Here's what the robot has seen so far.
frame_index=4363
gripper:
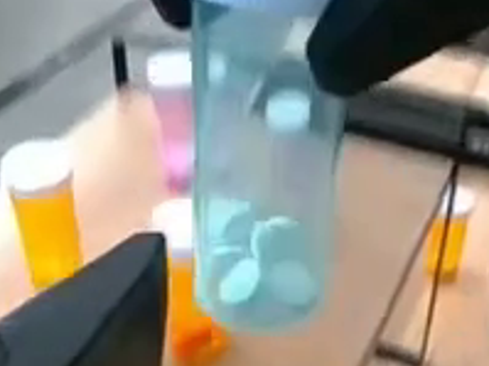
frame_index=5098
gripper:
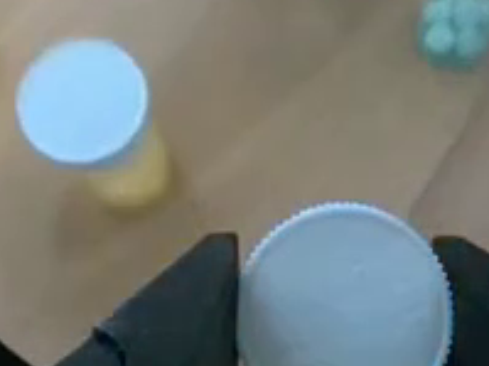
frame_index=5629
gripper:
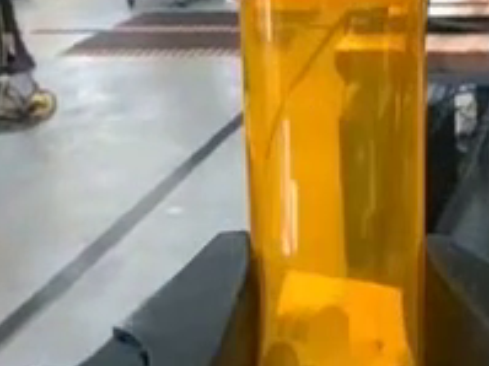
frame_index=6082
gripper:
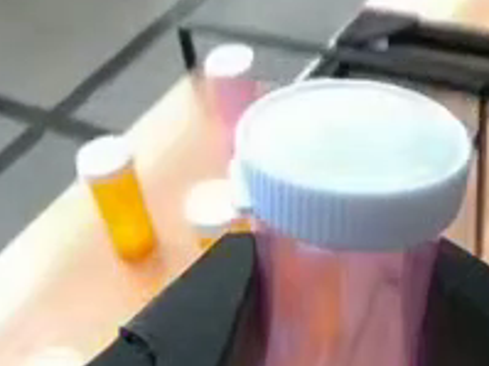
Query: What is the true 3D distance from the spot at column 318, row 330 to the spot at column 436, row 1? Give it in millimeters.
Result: 761
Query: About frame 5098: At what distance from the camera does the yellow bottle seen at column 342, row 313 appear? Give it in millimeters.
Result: 93
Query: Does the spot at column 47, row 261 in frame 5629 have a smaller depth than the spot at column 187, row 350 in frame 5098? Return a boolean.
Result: False
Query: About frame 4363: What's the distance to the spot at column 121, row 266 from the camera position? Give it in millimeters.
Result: 92
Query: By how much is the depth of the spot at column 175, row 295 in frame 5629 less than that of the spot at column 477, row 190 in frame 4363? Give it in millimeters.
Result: 538
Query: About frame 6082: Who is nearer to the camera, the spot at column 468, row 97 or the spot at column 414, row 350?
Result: spot at column 414, row 350
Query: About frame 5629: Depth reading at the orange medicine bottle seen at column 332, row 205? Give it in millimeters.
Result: 93
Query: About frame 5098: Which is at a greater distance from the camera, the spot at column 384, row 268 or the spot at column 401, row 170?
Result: spot at column 401, row 170
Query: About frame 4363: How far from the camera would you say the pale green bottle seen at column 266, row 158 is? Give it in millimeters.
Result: 115
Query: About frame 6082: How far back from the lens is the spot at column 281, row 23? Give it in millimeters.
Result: 2429
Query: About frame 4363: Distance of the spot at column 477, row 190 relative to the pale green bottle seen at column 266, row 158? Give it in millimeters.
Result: 540
